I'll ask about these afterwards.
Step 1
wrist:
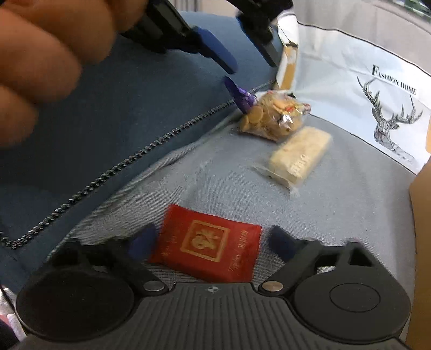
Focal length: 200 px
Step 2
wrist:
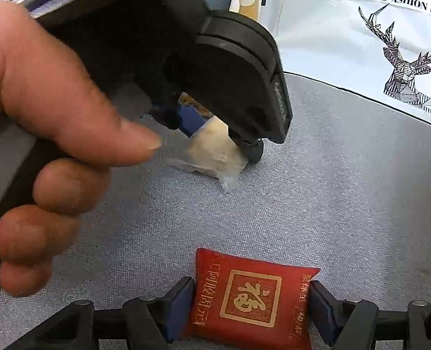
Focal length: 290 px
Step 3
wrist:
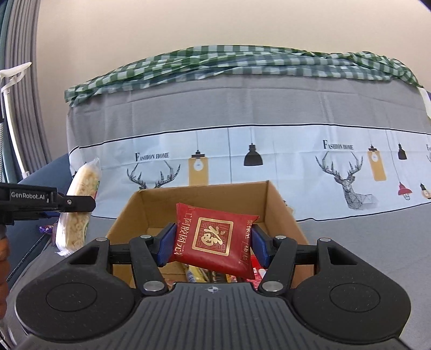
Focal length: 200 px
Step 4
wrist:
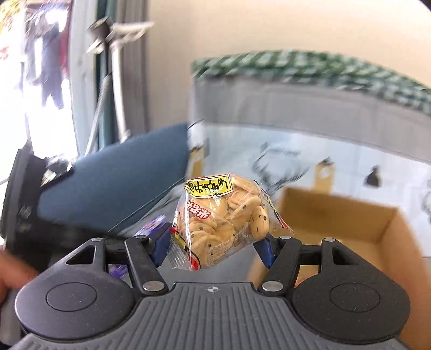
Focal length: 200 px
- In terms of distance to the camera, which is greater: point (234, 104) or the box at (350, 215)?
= point (234, 104)
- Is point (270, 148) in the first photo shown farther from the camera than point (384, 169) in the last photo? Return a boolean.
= False
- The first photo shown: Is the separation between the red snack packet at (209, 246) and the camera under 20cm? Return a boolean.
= True
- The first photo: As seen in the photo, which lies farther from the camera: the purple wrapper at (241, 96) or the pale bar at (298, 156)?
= purple wrapper
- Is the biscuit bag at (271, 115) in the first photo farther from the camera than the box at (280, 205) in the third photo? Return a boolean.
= False
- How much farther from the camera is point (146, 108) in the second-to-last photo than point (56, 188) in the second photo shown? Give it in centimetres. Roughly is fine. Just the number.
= 53
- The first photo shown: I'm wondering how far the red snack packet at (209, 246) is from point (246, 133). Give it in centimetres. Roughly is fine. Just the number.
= 19
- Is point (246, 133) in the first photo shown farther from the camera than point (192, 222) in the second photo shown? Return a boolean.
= True
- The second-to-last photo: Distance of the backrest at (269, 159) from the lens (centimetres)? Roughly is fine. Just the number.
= 59
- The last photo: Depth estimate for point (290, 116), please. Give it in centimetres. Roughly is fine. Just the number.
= 59
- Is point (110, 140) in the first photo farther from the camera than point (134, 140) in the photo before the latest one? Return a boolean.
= False
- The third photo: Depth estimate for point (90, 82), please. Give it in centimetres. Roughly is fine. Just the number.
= 57
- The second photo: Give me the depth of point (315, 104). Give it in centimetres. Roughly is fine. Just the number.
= 30
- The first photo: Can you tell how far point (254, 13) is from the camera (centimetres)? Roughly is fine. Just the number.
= 9
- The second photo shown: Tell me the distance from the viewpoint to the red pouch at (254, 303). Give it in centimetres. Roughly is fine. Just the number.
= 12
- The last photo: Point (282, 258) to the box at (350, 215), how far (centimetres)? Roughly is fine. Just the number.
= 39
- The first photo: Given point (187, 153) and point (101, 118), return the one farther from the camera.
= point (187, 153)
